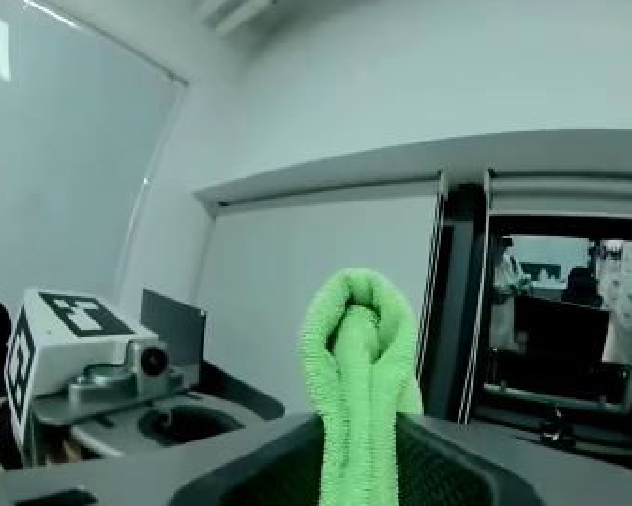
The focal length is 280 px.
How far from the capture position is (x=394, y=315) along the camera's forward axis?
100 millimetres

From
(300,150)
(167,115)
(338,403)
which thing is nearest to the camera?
(338,403)

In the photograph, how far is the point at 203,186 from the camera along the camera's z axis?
150.3 cm

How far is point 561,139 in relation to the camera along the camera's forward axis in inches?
20.02

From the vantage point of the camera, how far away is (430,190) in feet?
2.764

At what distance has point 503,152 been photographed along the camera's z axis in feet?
2.094

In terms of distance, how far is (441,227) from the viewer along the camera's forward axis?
2.657ft

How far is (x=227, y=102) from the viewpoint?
170.1cm

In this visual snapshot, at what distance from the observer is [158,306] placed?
1.032 meters

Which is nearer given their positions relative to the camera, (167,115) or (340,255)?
(340,255)

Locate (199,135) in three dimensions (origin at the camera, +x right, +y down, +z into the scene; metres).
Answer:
(-0.682, -0.677, 1.589)

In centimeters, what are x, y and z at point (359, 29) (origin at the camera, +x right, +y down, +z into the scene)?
(15.9, -103.4, 112.8)

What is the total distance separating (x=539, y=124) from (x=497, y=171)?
20.6 cm

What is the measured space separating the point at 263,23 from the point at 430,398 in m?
2.515

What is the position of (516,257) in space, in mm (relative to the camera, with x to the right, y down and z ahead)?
(772, 6, 932)

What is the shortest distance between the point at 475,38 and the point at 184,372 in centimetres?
140.9

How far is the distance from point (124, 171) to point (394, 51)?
1.334 metres

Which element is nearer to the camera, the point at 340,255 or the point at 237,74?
the point at 340,255

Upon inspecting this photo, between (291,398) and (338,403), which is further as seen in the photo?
(291,398)

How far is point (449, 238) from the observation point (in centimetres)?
83.6

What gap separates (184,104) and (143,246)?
32.22 inches

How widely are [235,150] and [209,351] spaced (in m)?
0.990

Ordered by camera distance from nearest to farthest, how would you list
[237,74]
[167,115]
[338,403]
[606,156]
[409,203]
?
[338,403] → [606,156] → [409,203] → [167,115] → [237,74]
